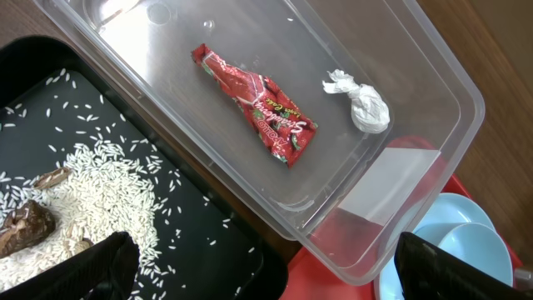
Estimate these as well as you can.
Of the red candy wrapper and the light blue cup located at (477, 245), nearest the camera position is the red candy wrapper.
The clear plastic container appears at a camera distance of 25.9 cm.
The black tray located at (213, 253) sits 24.7 cm from the camera.
